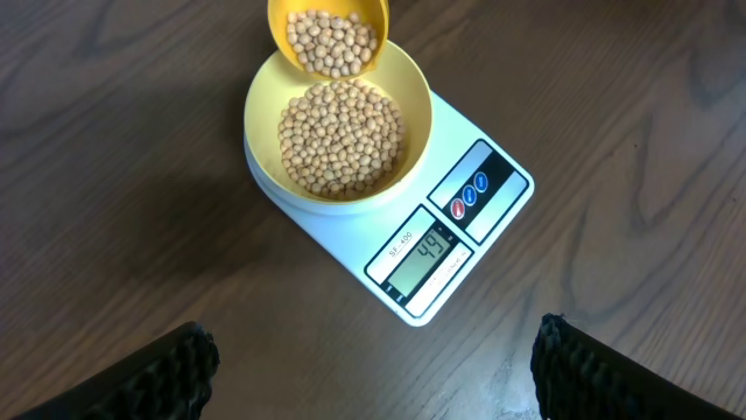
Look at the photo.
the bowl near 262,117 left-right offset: 8 cm to the left
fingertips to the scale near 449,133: 24 cm
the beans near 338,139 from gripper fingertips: 20 cm
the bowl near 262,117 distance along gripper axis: 19 cm
